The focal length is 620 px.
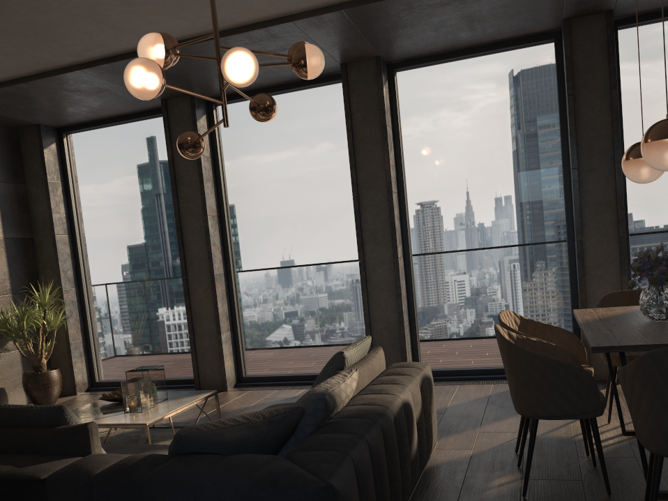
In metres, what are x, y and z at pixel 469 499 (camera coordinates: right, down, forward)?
(0.68, 1.24, 2.97)

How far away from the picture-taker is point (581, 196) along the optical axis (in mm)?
5201

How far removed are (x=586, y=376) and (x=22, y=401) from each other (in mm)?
5967

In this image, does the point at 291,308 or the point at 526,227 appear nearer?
the point at 526,227

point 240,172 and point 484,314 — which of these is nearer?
point 484,314

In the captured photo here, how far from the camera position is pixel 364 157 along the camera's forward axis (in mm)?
5786

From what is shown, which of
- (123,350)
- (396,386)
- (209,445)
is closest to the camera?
(209,445)

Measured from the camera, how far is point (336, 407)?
99.4 inches

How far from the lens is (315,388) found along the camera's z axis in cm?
260

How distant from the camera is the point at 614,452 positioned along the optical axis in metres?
3.42

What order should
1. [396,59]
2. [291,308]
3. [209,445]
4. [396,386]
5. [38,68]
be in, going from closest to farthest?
[209,445] < [396,386] < [38,68] < [396,59] < [291,308]

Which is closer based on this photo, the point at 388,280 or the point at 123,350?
the point at 388,280

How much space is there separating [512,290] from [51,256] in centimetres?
498

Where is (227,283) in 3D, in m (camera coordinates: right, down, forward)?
(-1.12, 0.35, 6.51)

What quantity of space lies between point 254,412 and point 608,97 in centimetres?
419

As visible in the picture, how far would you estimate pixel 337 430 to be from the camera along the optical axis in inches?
92.7

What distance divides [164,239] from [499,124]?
3661mm

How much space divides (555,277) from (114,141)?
485 centimetres

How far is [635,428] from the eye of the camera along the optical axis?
2.44 meters

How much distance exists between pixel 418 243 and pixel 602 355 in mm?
2267

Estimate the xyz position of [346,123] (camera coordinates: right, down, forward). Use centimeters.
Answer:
(12, -116, 580)

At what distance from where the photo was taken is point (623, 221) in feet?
16.7

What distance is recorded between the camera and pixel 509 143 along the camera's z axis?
18.5 feet
